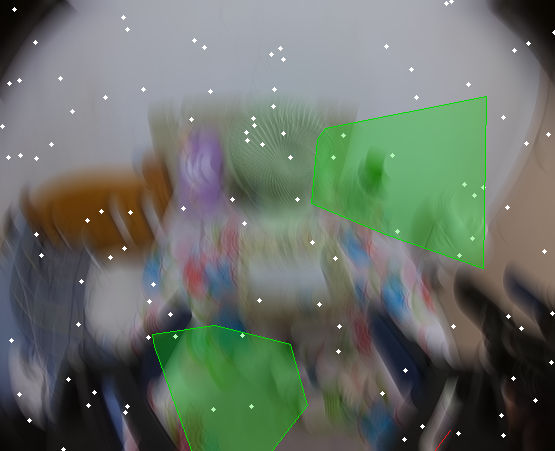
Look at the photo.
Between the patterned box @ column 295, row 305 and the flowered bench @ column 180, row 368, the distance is 0.245 m.
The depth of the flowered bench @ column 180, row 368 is 0.311 m.
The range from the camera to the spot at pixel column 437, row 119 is 0.485 m.
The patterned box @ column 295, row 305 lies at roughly 0.323 m from the camera.
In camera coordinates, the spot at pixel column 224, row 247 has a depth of 0.512 m.
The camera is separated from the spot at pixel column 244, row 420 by 0.261 m.
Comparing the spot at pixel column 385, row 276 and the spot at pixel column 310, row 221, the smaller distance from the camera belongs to the spot at pixel column 385, row 276.
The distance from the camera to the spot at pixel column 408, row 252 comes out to 0.546 m.
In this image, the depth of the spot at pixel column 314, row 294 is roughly 0.431 m.
